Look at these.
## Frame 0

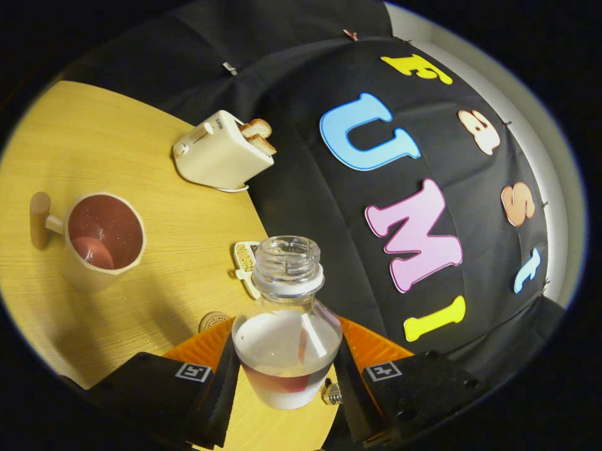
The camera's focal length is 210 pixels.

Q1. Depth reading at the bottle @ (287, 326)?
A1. 9 cm

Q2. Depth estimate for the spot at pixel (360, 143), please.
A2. 61 cm

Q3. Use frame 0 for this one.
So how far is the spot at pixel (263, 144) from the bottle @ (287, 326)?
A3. 46 cm

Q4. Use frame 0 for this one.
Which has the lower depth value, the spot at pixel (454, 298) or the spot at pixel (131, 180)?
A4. The spot at pixel (131, 180)

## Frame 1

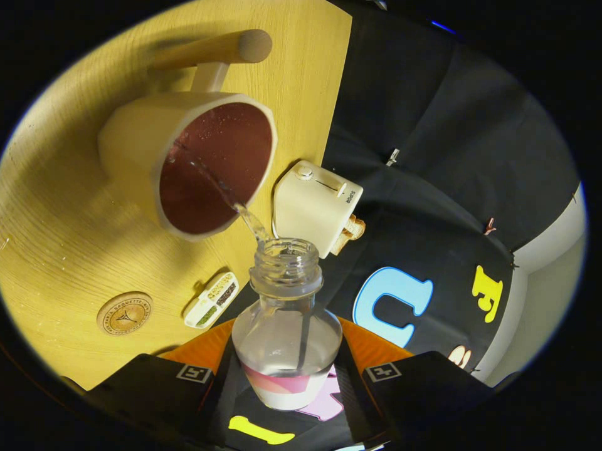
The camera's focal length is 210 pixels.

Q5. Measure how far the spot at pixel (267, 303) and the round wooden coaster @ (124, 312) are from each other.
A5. 21 cm

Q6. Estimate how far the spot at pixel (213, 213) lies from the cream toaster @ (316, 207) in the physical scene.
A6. 29 cm

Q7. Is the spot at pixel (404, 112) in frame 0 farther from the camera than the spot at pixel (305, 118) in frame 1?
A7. Yes

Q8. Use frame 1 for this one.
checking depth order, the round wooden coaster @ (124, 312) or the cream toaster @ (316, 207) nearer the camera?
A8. The round wooden coaster

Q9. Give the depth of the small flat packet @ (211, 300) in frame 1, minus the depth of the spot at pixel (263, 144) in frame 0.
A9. -9 cm

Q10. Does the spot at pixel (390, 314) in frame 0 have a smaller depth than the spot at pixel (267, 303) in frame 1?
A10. No

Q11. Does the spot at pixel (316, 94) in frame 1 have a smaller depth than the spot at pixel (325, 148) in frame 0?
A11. Yes

